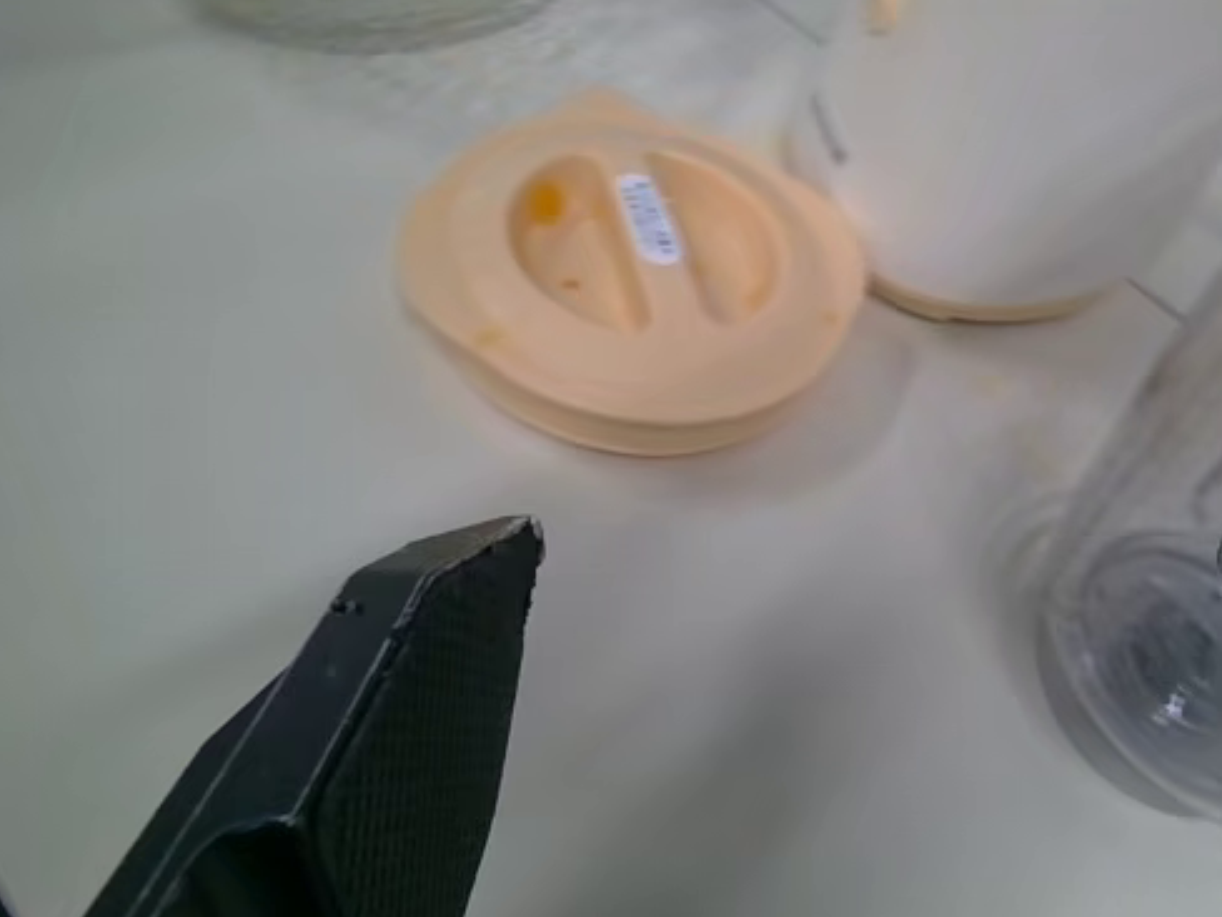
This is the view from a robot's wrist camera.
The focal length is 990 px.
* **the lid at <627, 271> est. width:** 12.3 centimeters
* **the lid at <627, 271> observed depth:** 27.5 centimeters
